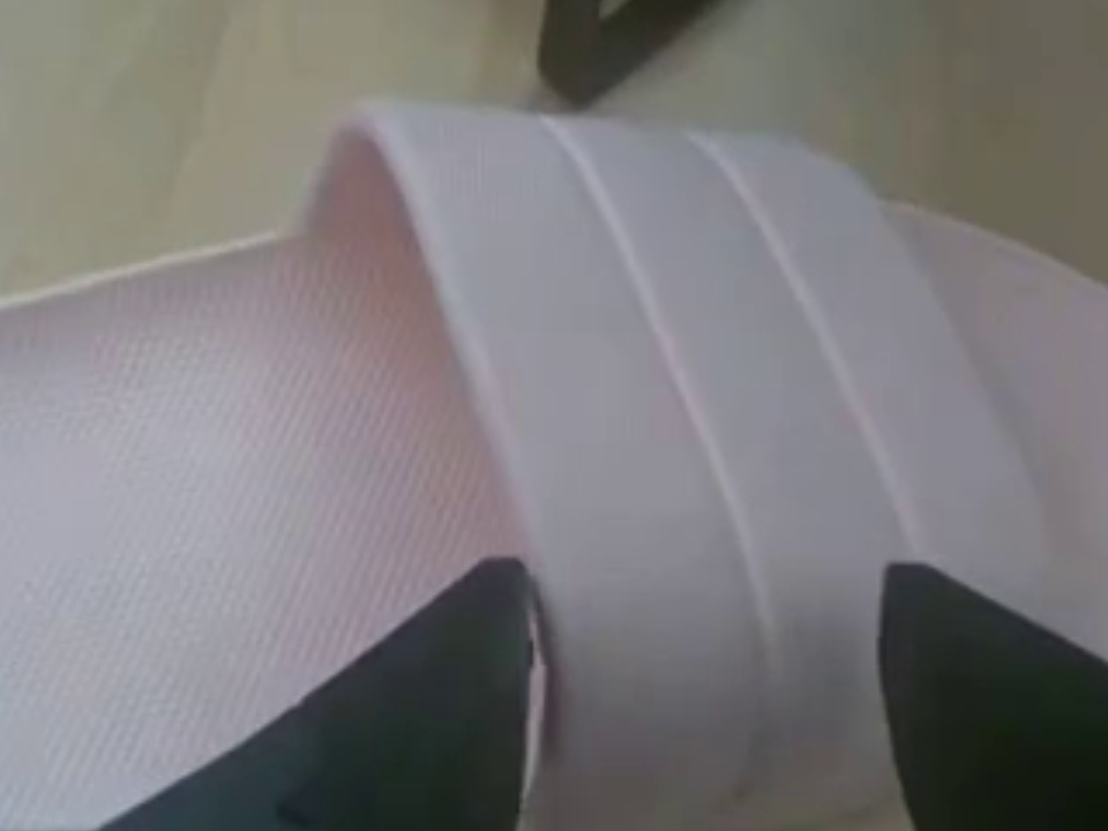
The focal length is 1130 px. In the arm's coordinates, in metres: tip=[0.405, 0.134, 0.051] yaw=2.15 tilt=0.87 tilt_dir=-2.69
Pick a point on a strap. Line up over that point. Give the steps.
Strap: at (725, 386)
Where the gripper would land: (713, 642)
Offset right in the image ≈ 0.001 m
Offset up in the image ≈ 0.026 m
Image right, in the arm's axes = (cos(yaw), sin(yaw)) = (cos(2.15), sin(2.15)) = (-0.547, 0.837)
Image up, in the arm's axes = (-sin(yaw), cos(yaw)) = (-0.837, -0.547)
Move = offset right × image right + offset up × image up = 0.001 × (-0.547, 0.837) + 0.026 × (-0.837, -0.547) = (-0.022, -0.013) m
Goal = tip + move = (0.405, 0.134) + (-0.022, -0.013) = (0.383, 0.121) m
Length of the move = √((-0.022)² + (-0.013)²) = 0.026 m
Lined up to begin with (within 0.02 m)? 0.026 ≥ 0.02, so no
